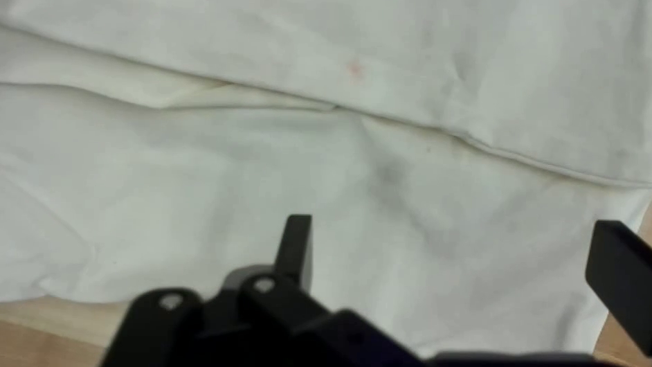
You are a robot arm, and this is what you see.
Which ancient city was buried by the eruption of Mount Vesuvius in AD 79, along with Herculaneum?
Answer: Pompeii
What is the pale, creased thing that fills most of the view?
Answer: It looks like a piece of white or cream cloth with a fold across it.
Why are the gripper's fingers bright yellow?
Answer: They aren't yellow; the gripper's fingers are black.
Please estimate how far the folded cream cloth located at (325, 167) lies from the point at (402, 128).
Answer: Close to 4.3 centimeters.
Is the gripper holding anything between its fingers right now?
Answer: Nothing that I can see
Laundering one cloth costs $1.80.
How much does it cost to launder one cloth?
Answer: $1.80
